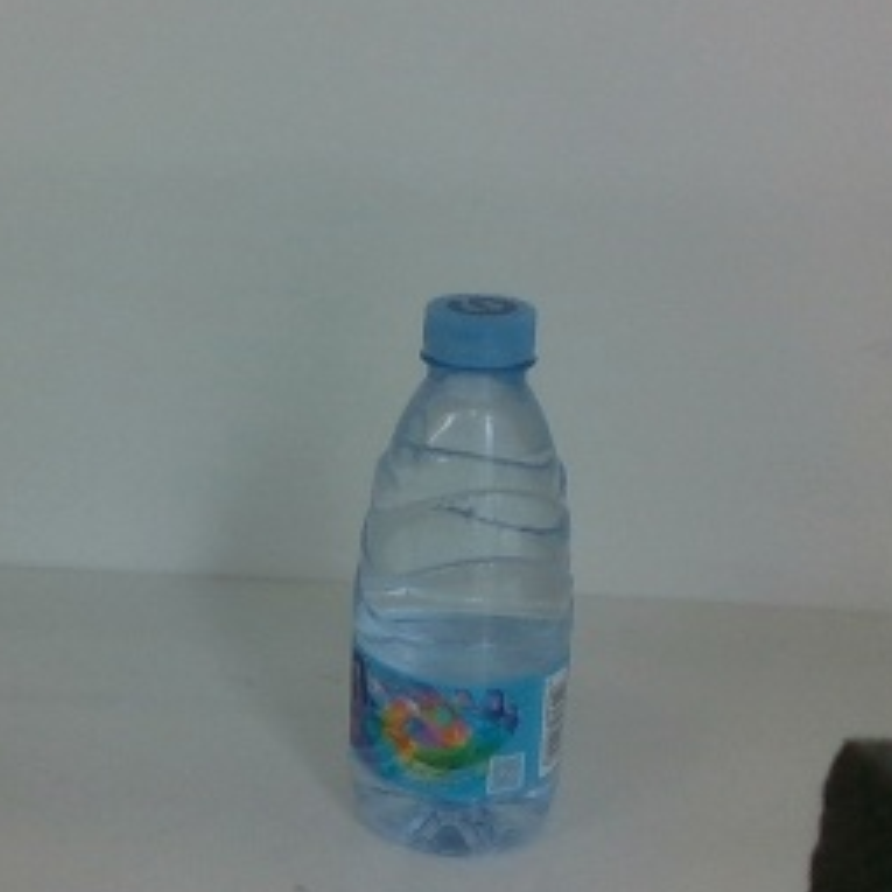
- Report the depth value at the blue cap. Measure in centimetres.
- 43.9 centimeters
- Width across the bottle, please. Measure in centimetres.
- 6.2 centimeters
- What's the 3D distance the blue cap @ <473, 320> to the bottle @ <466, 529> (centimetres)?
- 6.1 centimeters
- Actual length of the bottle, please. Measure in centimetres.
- 16.9 centimeters
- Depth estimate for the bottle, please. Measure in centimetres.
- 45.5 centimeters
